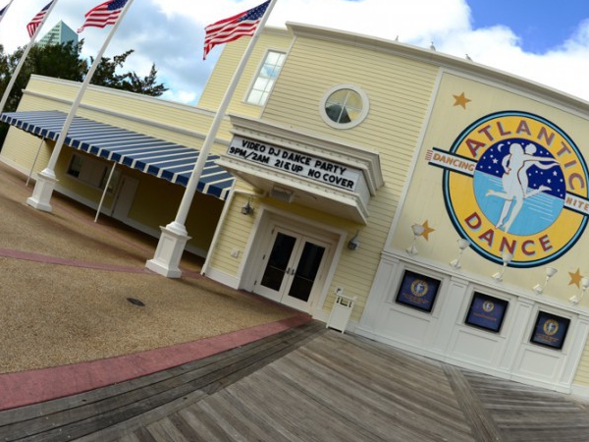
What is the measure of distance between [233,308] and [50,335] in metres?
4.88

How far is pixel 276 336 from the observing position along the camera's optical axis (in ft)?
27.0

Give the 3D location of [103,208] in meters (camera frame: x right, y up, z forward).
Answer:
(-8.55, 0.53, 19.21)

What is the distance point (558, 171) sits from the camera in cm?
1182

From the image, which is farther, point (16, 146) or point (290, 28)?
point (16, 146)

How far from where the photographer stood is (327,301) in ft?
38.8

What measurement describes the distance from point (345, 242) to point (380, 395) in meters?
5.68

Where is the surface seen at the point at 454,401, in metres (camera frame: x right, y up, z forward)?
(2.99, -3.36, 7.43)

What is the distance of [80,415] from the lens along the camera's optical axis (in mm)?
3519

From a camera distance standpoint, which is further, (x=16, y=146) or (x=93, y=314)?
(x=16, y=146)

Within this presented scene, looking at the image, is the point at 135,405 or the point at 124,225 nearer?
the point at 135,405

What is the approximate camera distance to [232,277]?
12.6m

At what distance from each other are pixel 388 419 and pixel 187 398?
2.90m

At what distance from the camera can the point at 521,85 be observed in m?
12.1

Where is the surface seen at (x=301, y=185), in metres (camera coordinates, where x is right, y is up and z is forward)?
(0.20, 0.85, 9.99)

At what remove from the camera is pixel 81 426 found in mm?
3390

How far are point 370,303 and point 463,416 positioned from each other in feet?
16.5

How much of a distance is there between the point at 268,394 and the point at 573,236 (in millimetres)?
10701

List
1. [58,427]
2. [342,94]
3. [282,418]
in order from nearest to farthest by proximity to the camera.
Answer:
[58,427]
[282,418]
[342,94]

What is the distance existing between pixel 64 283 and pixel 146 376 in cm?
307

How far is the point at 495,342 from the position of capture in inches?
442

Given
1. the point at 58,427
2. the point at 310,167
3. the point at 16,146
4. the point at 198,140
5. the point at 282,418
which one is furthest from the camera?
the point at 16,146

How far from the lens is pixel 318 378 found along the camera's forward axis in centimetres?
654
